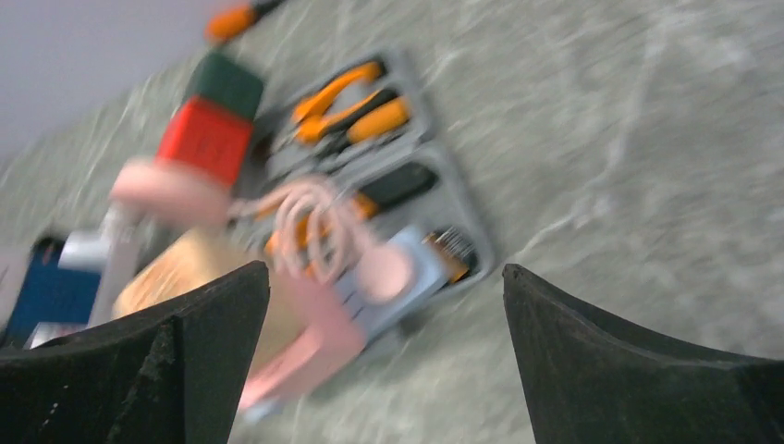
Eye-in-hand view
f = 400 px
To push the light blue socket block at x=373, y=318 toward the tan socket block at x=200, y=258, which side of the light blue socket block at x=373, y=318 does my hand go on, right or left, from the camera's view?

right

To line the light blue socket block at x=373, y=318 up horizontally with the tan socket block at x=200, y=258 in the image, which way should it not slide, right or left?

right

